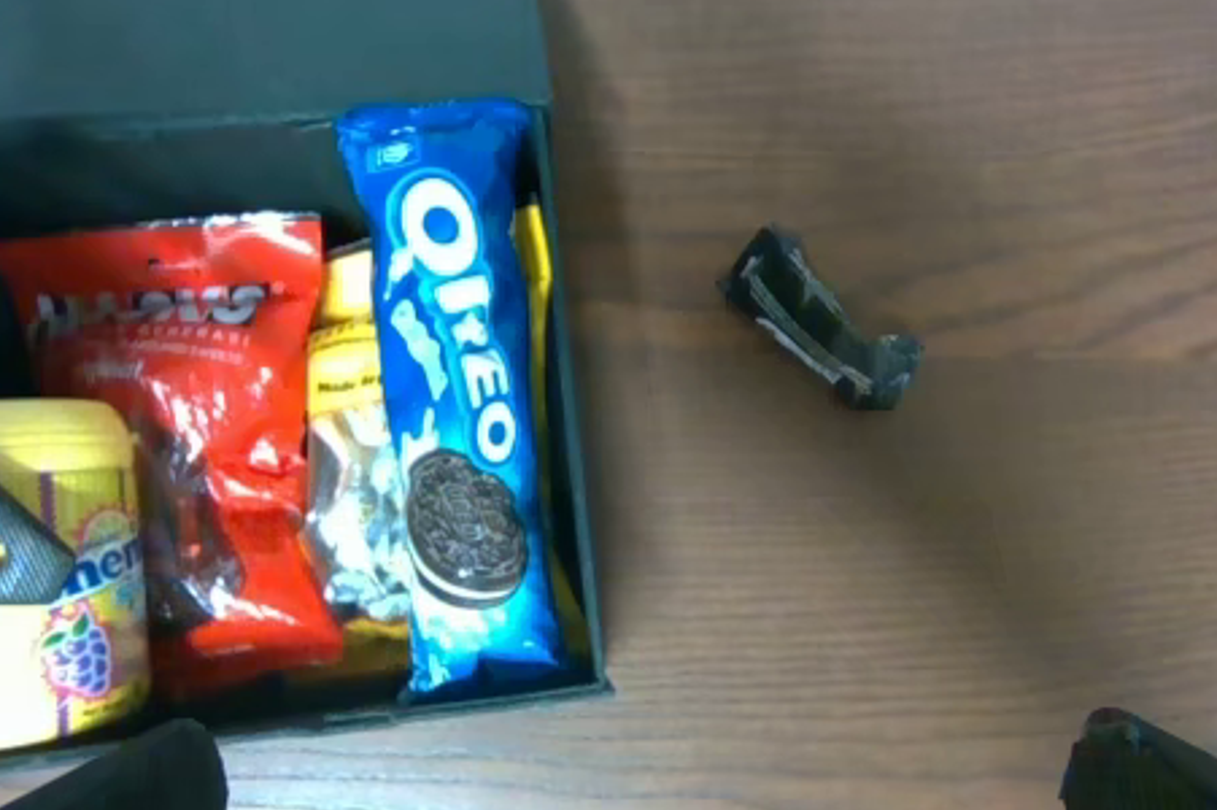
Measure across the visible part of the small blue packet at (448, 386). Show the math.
Physical size ≈ 17.0 cm
Opposite edges: (431, 105), (467, 685)
Size in the image = √((467 - 431)² + (685 - 105)²) = 581 px
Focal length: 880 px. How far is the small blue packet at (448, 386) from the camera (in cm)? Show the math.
Depth = focal length · physical size / size in the image = 880 · 17.0 / 581 = 25.7 cm
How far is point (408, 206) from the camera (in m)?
0.252
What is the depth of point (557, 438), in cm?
26.4
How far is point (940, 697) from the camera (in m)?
0.331
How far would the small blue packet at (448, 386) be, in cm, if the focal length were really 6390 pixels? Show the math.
Depth = focal length · physical size / size in the image = 6390 · 17.0 / 581 = 187.0 cm
